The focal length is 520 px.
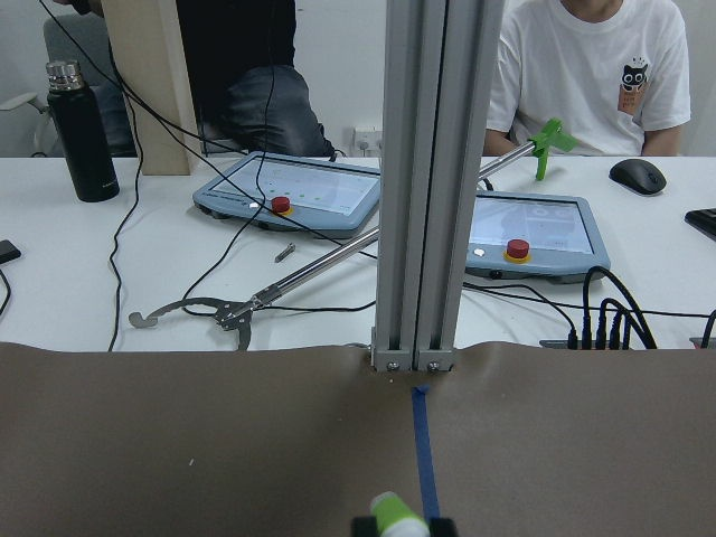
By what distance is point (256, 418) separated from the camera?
386 mm

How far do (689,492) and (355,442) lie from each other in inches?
8.82

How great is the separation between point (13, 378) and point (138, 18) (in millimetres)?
661

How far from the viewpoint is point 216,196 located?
0.85 meters

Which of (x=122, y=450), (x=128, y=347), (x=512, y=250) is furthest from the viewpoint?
(x=512, y=250)

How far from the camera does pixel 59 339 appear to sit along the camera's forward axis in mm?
612

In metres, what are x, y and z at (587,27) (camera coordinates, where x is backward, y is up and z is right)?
(-1.191, 0.554, 0.531)

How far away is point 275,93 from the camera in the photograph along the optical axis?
1195 mm

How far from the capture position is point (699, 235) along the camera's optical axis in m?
0.82

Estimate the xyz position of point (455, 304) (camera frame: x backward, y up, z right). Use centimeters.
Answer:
(-38.7, -2.9, 7.3)

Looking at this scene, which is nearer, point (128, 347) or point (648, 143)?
point (128, 347)

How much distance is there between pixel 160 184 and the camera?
0.96m

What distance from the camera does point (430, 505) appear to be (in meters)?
0.33

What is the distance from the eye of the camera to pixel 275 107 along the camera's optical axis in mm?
1173

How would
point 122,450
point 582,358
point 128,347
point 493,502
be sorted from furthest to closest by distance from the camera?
point 128,347 > point 582,358 > point 122,450 > point 493,502

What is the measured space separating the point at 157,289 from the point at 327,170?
383mm

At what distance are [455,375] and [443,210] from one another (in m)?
0.15

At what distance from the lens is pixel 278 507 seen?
328 mm

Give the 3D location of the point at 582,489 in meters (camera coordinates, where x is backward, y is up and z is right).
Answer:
(-0.340, -0.147, 0.148)

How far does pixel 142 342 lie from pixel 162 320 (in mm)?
41

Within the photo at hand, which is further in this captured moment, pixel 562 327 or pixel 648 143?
pixel 648 143

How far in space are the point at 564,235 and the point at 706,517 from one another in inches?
19.05

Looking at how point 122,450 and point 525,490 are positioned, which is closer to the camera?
point 525,490
